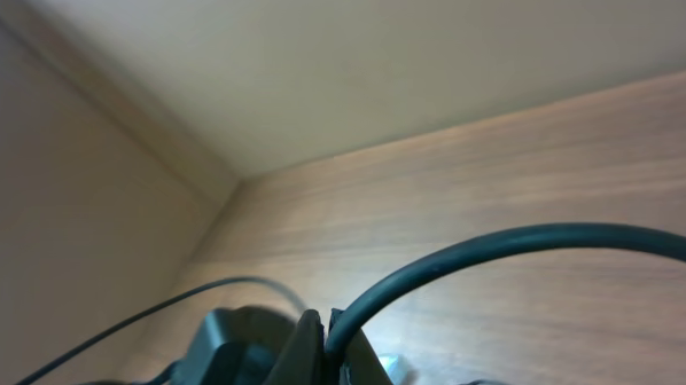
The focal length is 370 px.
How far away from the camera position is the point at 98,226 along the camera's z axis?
781 millimetres

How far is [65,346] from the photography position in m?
0.714

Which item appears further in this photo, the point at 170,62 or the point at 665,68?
the point at 170,62

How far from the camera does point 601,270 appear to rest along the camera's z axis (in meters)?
0.356

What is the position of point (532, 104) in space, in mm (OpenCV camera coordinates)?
(289, -134, 575)

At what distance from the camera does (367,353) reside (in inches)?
2.72

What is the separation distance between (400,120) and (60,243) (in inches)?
28.35

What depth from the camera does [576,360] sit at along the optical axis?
0.322m

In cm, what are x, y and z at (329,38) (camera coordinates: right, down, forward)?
(-2.2, -25.2, 60.6)

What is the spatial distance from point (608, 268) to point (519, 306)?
0.087 meters

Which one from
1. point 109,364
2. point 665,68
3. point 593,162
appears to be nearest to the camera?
point 593,162

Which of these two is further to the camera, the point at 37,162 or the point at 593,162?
the point at 37,162

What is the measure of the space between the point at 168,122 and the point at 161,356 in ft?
1.808

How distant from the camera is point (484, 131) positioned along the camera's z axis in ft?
1.916

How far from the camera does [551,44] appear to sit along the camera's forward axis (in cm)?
49.7

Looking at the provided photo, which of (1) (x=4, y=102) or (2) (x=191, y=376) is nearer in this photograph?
(2) (x=191, y=376)

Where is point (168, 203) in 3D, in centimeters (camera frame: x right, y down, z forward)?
(-43.0, 2.7, 89.7)

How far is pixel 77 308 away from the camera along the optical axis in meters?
0.735

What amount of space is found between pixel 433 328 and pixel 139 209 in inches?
28.66

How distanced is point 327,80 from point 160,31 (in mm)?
354

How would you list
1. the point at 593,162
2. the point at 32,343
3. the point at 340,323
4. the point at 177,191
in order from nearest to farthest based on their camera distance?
the point at 340,323
the point at 593,162
the point at 32,343
the point at 177,191

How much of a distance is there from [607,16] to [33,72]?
3.278 ft

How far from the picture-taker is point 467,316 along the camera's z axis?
1.325 ft
